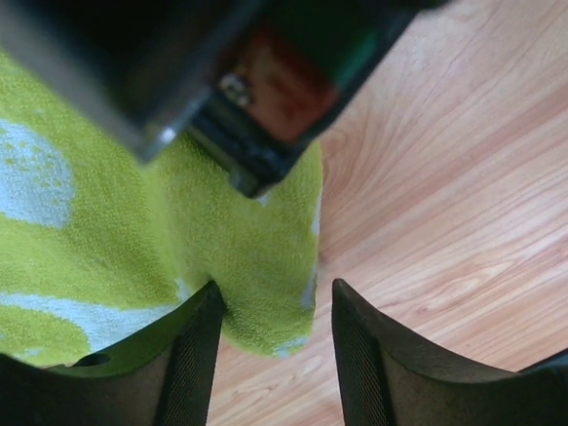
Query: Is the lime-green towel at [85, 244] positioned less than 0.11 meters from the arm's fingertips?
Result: yes
